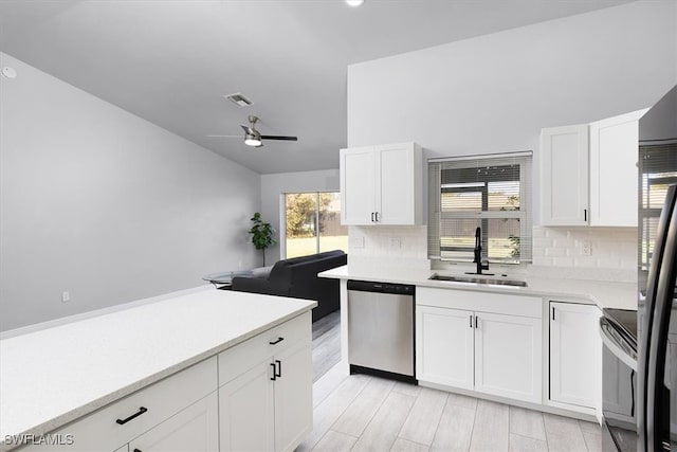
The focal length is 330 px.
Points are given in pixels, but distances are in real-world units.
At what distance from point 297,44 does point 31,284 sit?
4.49 meters

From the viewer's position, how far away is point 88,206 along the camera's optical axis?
4828mm

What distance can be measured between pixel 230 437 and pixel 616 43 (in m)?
3.80

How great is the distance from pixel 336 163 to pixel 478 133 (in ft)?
14.3

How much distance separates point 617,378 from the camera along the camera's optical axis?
1237mm

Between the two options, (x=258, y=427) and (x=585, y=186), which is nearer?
(x=258, y=427)

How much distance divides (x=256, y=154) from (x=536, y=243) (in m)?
5.69

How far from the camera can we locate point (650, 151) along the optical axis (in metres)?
0.90

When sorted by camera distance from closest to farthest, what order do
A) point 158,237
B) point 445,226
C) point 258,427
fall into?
1. point 258,427
2. point 445,226
3. point 158,237

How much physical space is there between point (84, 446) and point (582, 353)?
2686 millimetres

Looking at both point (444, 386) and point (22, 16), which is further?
point (22, 16)

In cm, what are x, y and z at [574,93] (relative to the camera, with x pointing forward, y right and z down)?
(276, 200, -112)

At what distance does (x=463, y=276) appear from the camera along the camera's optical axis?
301 centimetres

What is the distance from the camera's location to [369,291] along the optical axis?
286cm

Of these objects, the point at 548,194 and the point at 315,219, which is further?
the point at 315,219

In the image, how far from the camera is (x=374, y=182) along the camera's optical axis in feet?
10.3

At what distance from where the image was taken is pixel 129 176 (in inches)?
211

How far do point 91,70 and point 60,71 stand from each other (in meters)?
0.44

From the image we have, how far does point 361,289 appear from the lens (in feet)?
9.48

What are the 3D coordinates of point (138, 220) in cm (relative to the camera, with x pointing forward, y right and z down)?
(549, -337, -9)

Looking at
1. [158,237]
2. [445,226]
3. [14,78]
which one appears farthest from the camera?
[158,237]

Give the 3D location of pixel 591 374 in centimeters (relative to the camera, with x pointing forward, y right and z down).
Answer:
(217, 168, 98)

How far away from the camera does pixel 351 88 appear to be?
3648mm
